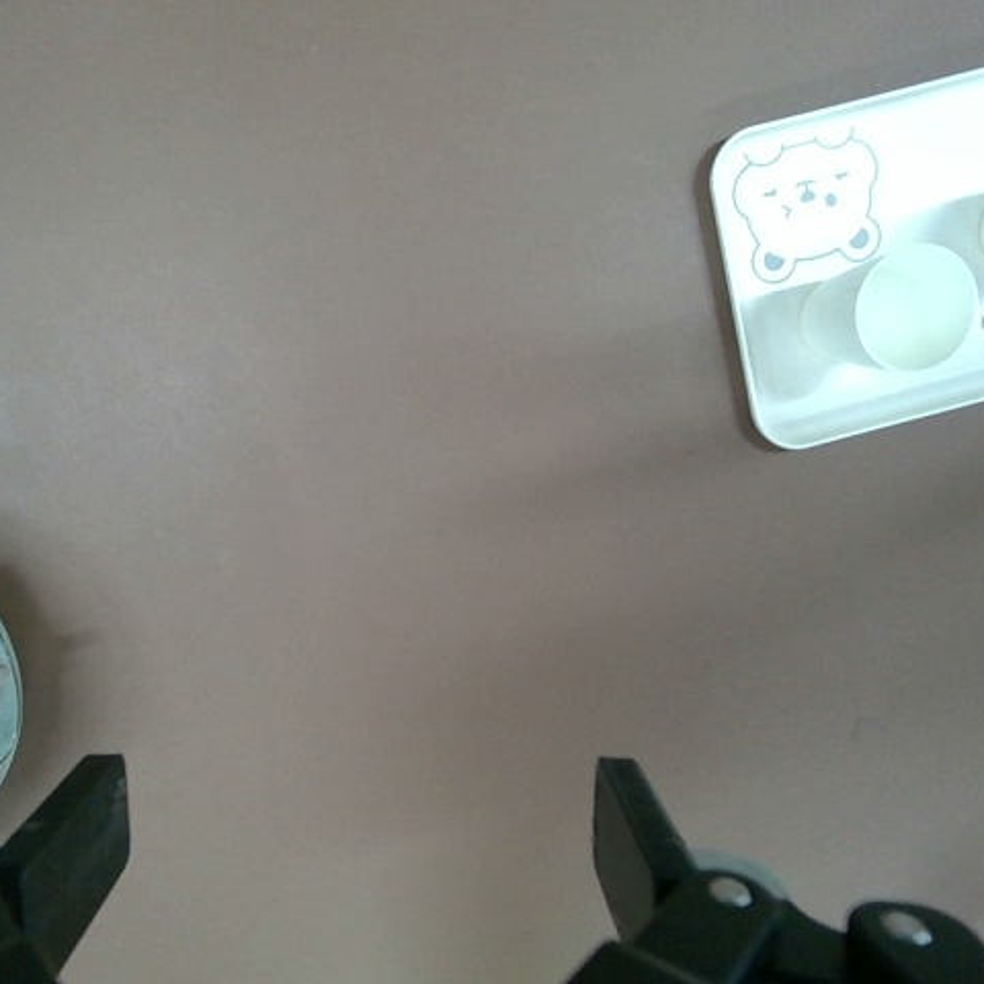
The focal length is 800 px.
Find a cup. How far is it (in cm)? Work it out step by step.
Location: (903, 308)
Endpoints: (889, 255), (889, 367)
Apparent span = 367 - 255 = 112 px
Actual span ≈ 6.8 cm
Distance from the camera = focal length * actual span / apparent span = 800 * 6.8 / 112 = 48.6 cm
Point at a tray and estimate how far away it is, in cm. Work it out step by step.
Location: (907, 165)
Endpoints: (871, 99), (950, 409)
Apparent span = sqrt((950 - 871)^2 + (409 - 99)^2) = 320 px
Actual span ≈ 22.3 cm
Distance from the camera = focal length * actual span / apparent span = 800 * 22.3 / 320 = 55.8 cm
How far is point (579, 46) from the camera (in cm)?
52.3
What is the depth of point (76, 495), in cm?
55.3
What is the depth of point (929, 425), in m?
0.57
